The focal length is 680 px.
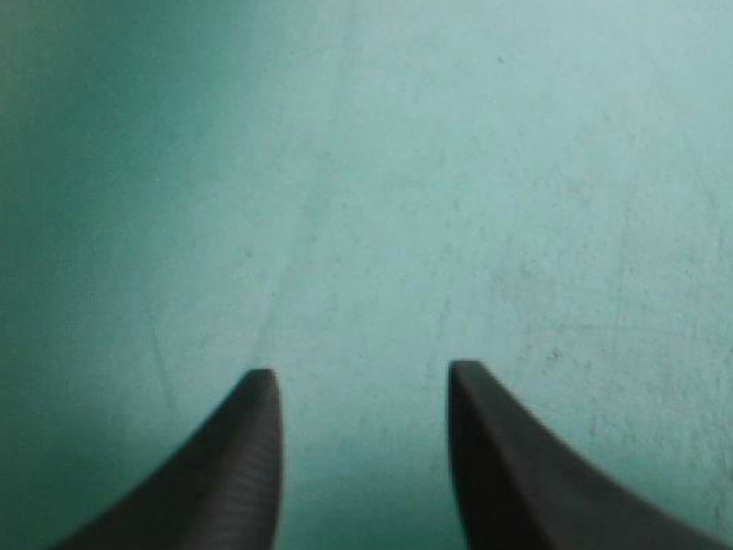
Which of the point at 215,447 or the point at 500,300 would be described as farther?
the point at 500,300

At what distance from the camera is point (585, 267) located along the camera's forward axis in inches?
13.08

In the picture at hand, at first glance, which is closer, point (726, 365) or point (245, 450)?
point (245, 450)

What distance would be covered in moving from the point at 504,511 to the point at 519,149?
268mm

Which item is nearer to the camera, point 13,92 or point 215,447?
point 215,447

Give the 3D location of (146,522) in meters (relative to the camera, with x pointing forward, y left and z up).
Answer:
(0.075, 0.023, -0.026)

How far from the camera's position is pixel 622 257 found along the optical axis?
13.57 inches

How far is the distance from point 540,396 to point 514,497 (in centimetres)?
22.8

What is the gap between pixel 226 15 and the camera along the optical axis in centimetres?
28.1

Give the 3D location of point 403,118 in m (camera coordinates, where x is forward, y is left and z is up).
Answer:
(0.308, -0.017, 0.071)

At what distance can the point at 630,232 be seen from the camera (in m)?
0.35

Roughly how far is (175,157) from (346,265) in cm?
7.8

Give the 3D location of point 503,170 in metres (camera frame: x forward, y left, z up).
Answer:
(0.326, -0.065, 0.050)

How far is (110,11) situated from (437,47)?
0.493 ft

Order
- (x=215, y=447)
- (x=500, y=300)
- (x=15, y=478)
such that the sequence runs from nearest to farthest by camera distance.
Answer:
(x=215, y=447) → (x=15, y=478) → (x=500, y=300)

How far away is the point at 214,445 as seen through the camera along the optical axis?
9.1 centimetres

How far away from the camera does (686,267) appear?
1.192 ft

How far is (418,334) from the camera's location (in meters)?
0.28

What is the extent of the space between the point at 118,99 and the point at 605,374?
0.24 m

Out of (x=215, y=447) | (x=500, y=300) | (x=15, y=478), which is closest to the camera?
(x=215, y=447)

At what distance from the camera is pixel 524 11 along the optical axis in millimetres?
360

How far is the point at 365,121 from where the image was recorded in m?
0.30
